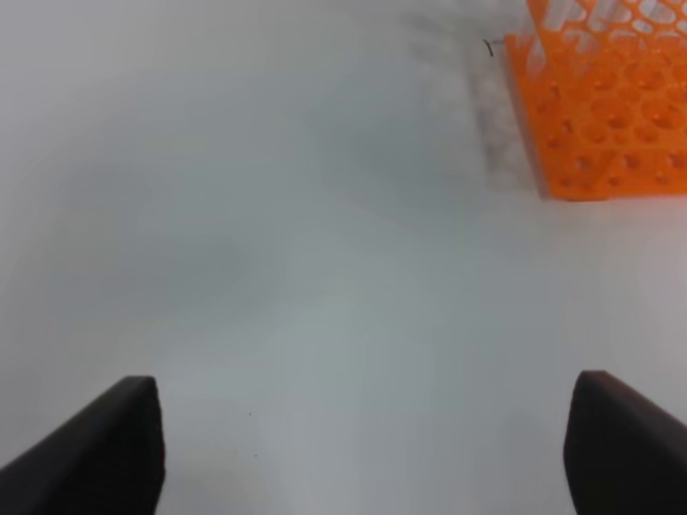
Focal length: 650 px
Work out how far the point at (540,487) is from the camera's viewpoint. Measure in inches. 16 inches.
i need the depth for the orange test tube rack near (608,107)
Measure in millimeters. 440 millimeters.
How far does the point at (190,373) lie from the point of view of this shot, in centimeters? 42 centimeters.
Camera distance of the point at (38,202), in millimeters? 469 millimeters.
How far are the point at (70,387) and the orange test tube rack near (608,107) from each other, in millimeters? 393 millimeters.
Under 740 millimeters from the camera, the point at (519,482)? Yes.
